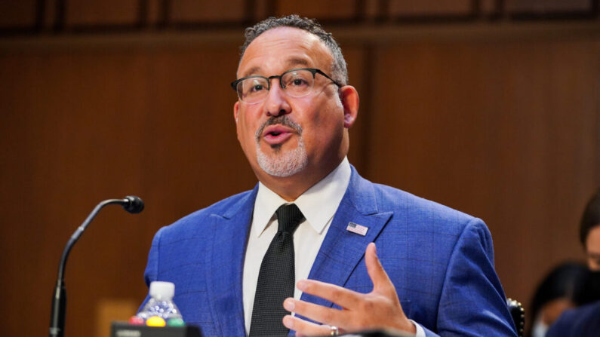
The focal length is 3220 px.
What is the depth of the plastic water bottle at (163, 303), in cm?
432.3
